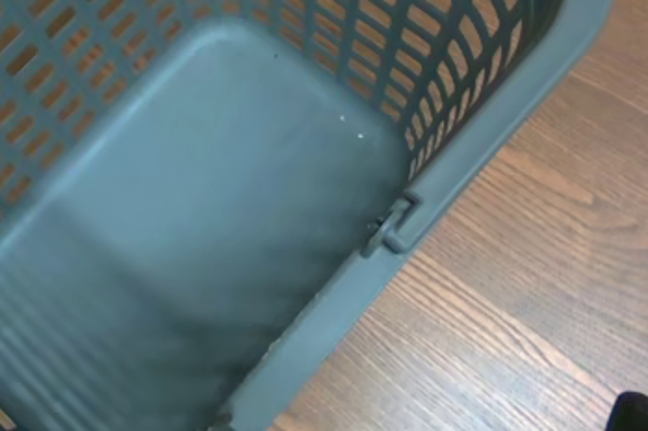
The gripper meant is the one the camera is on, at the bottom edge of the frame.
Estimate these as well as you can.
- the grey plastic basket @ (498, 6) vert. offset from the gripper's centerline, wrist cam: up 3.6 centimeters
- the grey plastic basket @ (498, 6) depth along approach from the jaw tips: 22.3 centimeters
- the grey plastic basket @ (498, 6) offset left or right of the jaws: right 10.4 centimeters
